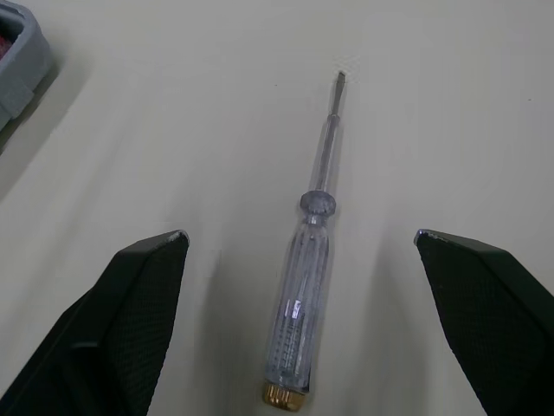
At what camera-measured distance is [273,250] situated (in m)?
0.119

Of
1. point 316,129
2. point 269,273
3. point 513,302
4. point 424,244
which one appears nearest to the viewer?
point 513,302

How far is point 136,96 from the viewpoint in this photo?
0.142m

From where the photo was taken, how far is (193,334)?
0.357ft

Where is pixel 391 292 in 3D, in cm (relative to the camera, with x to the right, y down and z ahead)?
(3.9, 2.7, 11.5)

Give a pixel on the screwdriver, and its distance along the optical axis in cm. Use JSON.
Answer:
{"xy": [303, 294], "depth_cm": 11.0}

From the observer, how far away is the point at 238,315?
0.366ft

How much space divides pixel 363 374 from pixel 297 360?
22 mm

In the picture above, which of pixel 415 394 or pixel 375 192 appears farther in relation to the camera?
pixel 375 192

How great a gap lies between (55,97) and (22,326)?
0.092 m

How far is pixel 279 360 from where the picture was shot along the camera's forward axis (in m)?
0.102

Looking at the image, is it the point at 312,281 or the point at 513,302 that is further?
the point at 312,281

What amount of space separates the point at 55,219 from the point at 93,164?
0.025m

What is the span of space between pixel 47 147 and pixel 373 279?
0.134 m

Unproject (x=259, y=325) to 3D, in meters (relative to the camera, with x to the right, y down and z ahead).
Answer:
(-0.006, 0.037, 0.111)

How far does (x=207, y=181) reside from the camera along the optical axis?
0.422 ft

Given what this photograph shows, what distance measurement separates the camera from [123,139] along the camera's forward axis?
13.4cm

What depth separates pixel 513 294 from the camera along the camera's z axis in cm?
6.3
